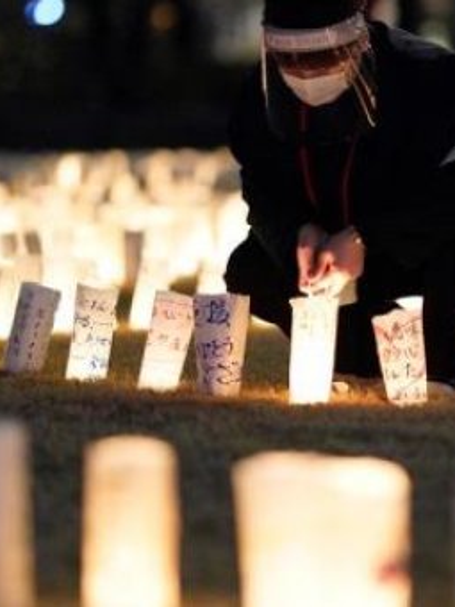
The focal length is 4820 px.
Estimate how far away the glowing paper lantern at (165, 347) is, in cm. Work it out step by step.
Edges: (178, 293), (157, 390)
Real size ≈ 30.4 cm
Size in pixels = √((178 - 157)² + (390 - 293)²) = 99 px
Distance = focal length · real size / size in pixels = 4820 · 30.4 / 99 = 1480.1 cm
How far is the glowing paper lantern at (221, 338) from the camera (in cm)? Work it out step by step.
Edges: (222, 294), (220, 396)
Real size ≈ 30.7 cm
Size in pixels = √((222 - 220)² + (396 - 294)²) = 102 px
Distance = focal length · real size / size in pixels = 4820 · 30.7 / 102 = 1450.7 cm
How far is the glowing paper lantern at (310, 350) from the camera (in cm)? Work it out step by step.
Edges: (314, 296), (311, 404)
Real size ≈ 31.4 cm
Size in pixels = √((314 - 311)² + (404 - 296)²) = 108 px
Distance = focal length · real size / size in pixels = 4820 · 31.4 / 108 = 1401.4 cm
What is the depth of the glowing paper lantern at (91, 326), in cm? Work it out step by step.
Edges: (99, 285), (86, 380)
Real size ≈ 30.3 cm
Size in pixels = √((99 - 86)² + (380 - 285)²) = 96 px
Distance = focal length · real size / size in pixels = 4820 · 30.3 / 96 = 1521.3 cm
